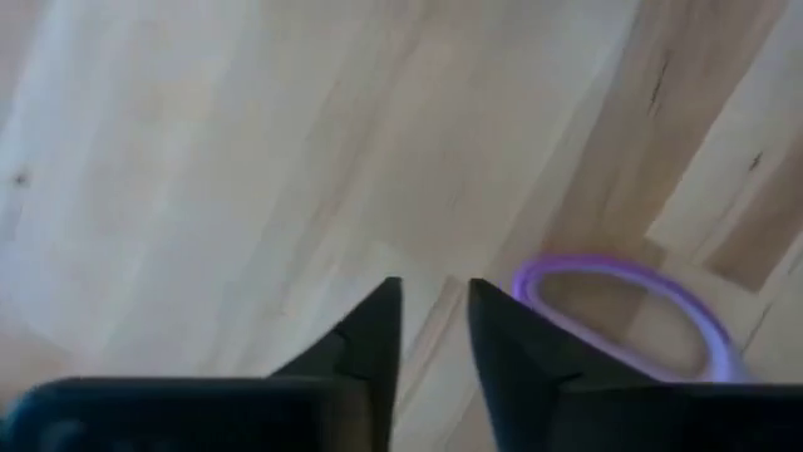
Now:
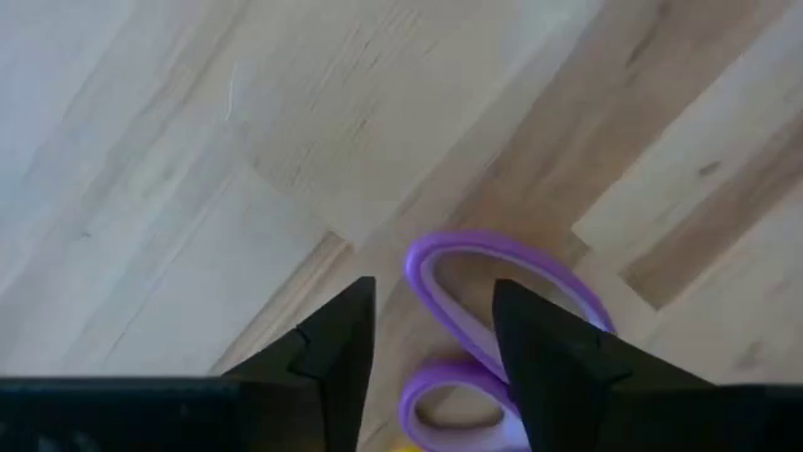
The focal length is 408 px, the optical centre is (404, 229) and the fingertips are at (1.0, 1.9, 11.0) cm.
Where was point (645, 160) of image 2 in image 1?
[692, 169]
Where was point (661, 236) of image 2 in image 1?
[731, 228]
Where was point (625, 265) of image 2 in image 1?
[706, 258]
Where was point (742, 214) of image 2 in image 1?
[797, 196]
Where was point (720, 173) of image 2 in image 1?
[765, 166]
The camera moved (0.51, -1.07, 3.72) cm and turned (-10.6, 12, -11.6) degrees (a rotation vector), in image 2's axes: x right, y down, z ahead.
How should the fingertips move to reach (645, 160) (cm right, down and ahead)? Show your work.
Same point in image 1: (692, 169)
Lens distortion: small
Corrected for the turn = (692, 169) rotated by (10.6, -12, 11.6) degrees = (598, 148)
Parallax in x = 598 - 645 = -47 px
Pixels from centre = 598 - 404 = 194 px
Depth = (focal length * move right - pixels from centre * move ahead) / parallax = (408 * 0.51 - 194 * 3.72) / (-47) = (208.08 - 721.68) / (-47) = -513.6 / (-47) = 10.9 cm
Right of the camera = (x - centre x) * depth / focal length = (645 - 404) * 10.9 / 408 = 6.4 cm
Down from the camera = (y - centre y) * depth / focal length = (160 - 229) * 10.9 / 408 = -1.8 cm
Offset = (right, down, depth) - fingertips = (6.4, -1.8, 10.9) - (1.0, 1.9, 11.0) = (5.4, -3.7, -0.1) cm
Between the fingers? no
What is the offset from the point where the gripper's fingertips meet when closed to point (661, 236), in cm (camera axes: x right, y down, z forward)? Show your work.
Same point in image 1: (731, 228)
Lens distortion: small
Corrected for the turn = (731, 228) rotated by (10.6, -12, 11.6) degrees = (612, 207)
Parallax in x = 612 - 661 = -49 px
Pixels from centre = 612 - 404 = 208 px
Depth = (focal length * move right - pixels from centre * move ahead) / parallax = (408 * 0.51 - 208 * 3.72) / (-49) = (208.08 - 773.76) / (-49) = -565.68 / (-49) = 11.5 cm
Right of the camera = (x - centre x) * depth / focal length = (661 - 404) * 11.5 / 408 = 7.2 cm
Down from the camera = (y - centre y) * depth / focal length = (236 - 229) * 11.5 / 408 = 0.2 cm
Offset = (right, down, depth) - fingertips = (7.2, 0.2, 11.5) - (1.0, 1.9, 11.0) = (6.2, -1.7, 0.5) cm
Between the fingers? no
